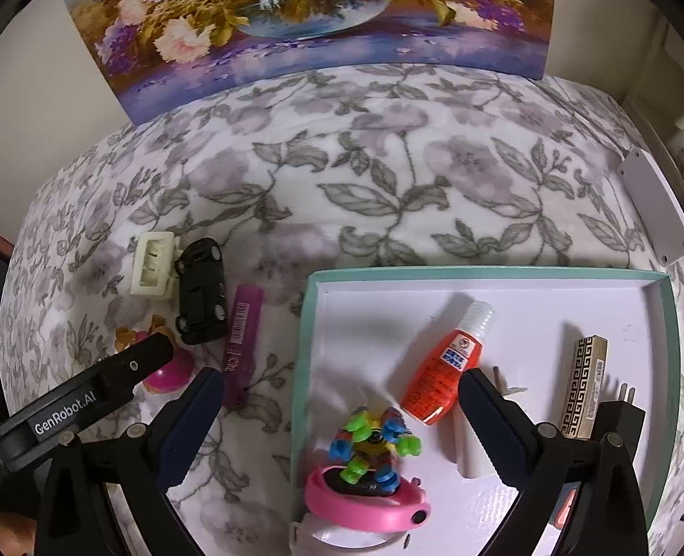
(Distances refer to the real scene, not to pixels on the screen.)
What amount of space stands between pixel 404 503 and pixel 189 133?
37.7cm

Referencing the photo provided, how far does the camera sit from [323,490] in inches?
3.99

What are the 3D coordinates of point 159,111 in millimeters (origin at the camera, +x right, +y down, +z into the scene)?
(-265, -246, 299)

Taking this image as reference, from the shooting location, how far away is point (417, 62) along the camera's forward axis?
25.2 centimetres

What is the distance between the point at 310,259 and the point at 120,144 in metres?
0.397

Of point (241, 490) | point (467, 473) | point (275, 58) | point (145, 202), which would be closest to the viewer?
point (467, 473)

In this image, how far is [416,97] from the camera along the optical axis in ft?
0.754

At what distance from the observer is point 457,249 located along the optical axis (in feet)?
0.569

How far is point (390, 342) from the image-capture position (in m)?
0.160

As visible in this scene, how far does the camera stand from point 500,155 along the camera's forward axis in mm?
195

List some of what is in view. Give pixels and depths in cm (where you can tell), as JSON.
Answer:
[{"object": "purple stick", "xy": [243, 342], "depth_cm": 16.5}, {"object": "tray", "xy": [665, 342]}]

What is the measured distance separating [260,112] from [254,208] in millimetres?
127

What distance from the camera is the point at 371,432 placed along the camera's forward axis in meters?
0.112

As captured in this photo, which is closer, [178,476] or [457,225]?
[178,476]

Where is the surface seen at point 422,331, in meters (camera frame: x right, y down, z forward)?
(0.047, 0.031, 0.159)

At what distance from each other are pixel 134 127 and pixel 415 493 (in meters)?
0.539

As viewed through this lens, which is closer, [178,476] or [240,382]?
[178,476]

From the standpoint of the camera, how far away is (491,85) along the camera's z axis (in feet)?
0.752
